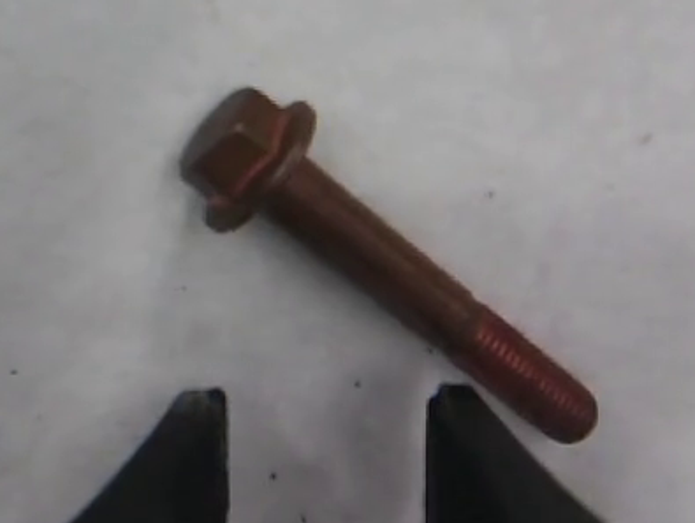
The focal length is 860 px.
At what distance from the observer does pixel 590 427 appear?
0.133m

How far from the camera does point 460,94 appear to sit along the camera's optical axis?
0.388 feet

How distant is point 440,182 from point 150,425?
0.179 ft

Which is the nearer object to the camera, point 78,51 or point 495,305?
point 78,51

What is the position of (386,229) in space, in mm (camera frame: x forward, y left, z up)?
(119, -5, 4)

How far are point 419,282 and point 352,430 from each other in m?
0.028

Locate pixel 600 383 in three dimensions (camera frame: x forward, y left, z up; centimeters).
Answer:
(13.8, -3.9, -1.9)

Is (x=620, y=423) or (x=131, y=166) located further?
(x=620, y=423)

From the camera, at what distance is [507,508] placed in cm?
8.8

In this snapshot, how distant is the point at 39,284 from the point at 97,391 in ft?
0.058

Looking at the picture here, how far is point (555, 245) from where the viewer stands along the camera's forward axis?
0.421 feet

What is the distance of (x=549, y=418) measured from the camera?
0.131m

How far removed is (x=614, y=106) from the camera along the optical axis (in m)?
0.123

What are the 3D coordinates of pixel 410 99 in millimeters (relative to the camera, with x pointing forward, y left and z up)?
(117, -9, 22)

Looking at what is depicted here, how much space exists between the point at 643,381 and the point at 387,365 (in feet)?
0.135

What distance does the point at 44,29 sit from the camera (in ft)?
0.346

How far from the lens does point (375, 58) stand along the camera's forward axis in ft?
0.376

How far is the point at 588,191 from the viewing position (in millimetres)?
126

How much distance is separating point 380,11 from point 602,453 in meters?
0.079

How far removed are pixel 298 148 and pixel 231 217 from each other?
13mm
